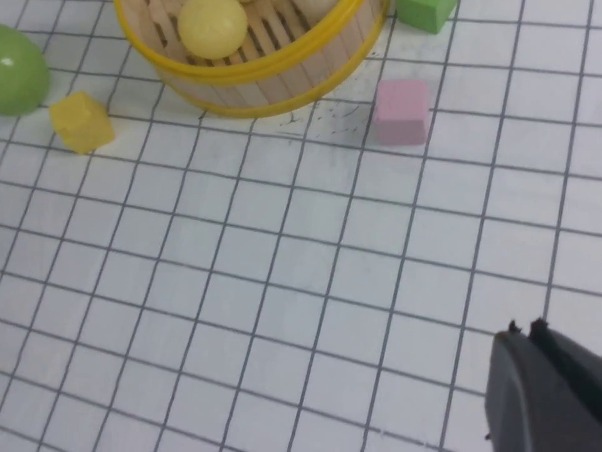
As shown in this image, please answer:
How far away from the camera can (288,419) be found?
39.5cm

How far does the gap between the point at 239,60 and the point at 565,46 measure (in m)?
0.250

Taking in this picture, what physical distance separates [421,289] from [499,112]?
0.474 ft

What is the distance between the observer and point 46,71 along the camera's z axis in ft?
1.769

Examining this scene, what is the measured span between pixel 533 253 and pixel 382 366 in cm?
12.7

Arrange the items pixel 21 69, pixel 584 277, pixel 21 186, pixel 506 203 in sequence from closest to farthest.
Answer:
1. pixel 584 277
2. pixel 506 203
3. pixel 21 69
4. pixel 21 186

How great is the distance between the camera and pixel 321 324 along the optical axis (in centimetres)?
40.9

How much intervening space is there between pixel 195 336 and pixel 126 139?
201 mm

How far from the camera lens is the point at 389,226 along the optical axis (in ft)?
1.373

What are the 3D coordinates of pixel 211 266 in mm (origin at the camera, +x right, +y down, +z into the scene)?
(-72, 32, 452)

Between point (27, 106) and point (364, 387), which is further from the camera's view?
point (27, 106)

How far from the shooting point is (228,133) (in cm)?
48.8

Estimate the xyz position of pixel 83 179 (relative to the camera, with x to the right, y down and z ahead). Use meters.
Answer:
(-0.199, -0.042, 0.522)

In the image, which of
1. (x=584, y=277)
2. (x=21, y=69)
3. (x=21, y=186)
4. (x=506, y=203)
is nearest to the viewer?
(x=584, y=277)

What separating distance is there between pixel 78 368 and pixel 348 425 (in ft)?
0.744

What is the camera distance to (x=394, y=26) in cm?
47.2

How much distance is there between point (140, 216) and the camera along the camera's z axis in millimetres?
489

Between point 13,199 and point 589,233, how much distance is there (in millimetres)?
491

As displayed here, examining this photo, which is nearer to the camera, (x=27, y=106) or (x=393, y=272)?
(x=393, y=272)

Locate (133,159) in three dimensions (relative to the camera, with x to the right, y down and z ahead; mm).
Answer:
(-150, -59, 511)

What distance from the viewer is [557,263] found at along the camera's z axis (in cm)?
37.5

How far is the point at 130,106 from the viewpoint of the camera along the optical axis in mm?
533

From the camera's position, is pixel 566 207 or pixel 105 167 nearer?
pixel 566 207
